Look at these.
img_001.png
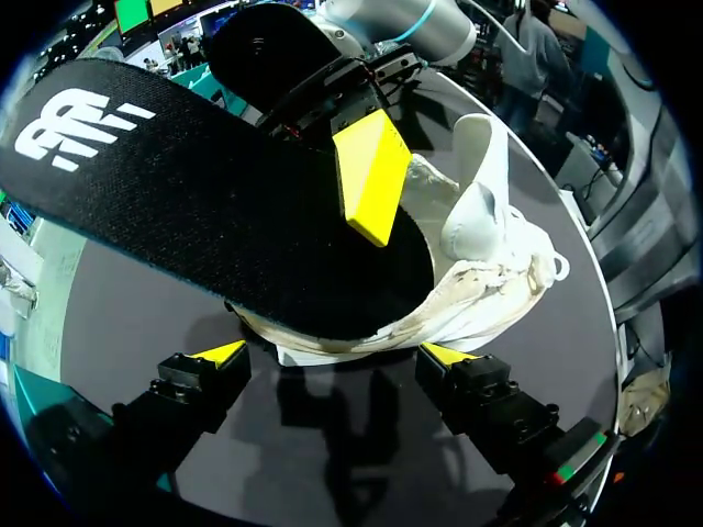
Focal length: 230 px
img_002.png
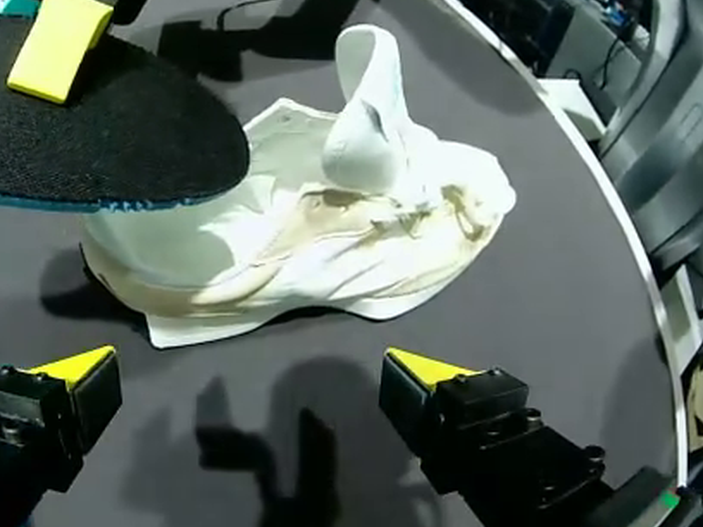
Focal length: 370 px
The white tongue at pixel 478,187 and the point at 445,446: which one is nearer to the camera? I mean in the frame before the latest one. It looks like the white tongue at pixel 478,187 is nearer.
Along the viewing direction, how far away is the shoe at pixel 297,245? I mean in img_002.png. Close to 0.168 m.
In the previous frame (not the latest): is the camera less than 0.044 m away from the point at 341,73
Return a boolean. False
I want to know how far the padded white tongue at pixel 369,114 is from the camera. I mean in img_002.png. Its depth is about 0.124 m.
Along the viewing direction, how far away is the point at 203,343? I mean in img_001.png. Roughly 0.185 m from the viewpoint.
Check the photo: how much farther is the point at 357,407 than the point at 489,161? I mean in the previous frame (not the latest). 0.086 m farther.
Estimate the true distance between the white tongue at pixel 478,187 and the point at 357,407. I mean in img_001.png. It comes to 0.173 m.
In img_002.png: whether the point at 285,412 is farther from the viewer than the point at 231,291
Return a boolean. True
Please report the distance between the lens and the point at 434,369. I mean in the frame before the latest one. 0.088 m, roughly.
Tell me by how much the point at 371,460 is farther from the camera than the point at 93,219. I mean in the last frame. Close to 0.086 m.
